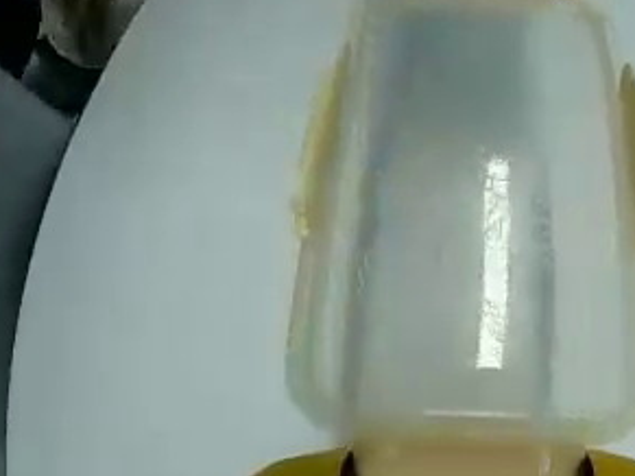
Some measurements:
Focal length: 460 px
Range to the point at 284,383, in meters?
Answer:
0.251 m.
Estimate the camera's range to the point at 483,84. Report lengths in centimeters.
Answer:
17.7 cm.
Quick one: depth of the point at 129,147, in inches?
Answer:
13.1 in.
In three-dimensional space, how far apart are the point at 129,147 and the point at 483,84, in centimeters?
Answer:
26.6 cm.
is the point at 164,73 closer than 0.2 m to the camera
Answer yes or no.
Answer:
No.
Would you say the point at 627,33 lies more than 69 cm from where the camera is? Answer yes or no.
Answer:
No.
